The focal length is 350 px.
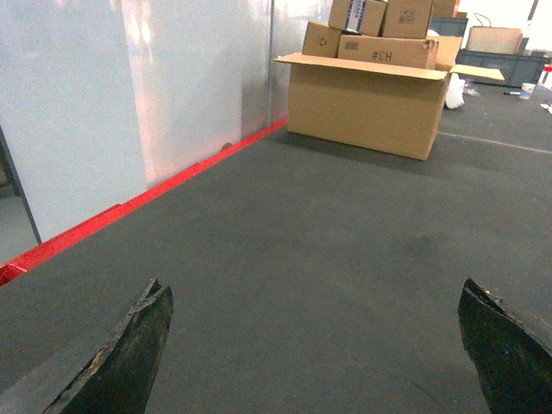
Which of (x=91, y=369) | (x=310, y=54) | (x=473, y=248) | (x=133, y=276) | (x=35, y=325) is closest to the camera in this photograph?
(x=91, y=369)

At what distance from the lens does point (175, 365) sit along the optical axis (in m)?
0.393

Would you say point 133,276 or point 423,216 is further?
point 423,216

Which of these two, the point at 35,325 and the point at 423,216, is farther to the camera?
the point at 423,216

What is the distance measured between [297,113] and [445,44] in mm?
533

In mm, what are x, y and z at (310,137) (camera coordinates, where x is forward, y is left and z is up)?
(1167, -93, 260)

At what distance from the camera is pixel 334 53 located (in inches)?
41.78

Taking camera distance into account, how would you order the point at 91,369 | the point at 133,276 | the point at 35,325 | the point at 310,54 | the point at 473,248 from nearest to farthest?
the point at 91,369 < the point at 35,325 < the point at 133,276 < the point at 473,248 < the point at 310,54

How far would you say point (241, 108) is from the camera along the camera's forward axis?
1078 mm

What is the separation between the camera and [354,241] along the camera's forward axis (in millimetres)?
636

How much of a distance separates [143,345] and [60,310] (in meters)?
0.468

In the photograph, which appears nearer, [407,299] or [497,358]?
[497,358]

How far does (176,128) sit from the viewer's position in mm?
842

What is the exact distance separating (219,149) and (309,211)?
42.7 centimetres

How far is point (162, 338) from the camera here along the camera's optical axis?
0.305ft

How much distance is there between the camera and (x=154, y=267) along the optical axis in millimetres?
543

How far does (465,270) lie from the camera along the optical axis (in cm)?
57.7

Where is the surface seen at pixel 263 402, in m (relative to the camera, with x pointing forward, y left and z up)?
(0.360, 0.020, -0.197)

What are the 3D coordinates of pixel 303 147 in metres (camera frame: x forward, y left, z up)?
(1.085, -0.062, 0.212)

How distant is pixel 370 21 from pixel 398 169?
1.443ft

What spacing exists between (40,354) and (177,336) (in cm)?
15.3

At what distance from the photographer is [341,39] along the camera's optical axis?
1029 mm

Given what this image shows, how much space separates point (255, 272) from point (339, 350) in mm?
182
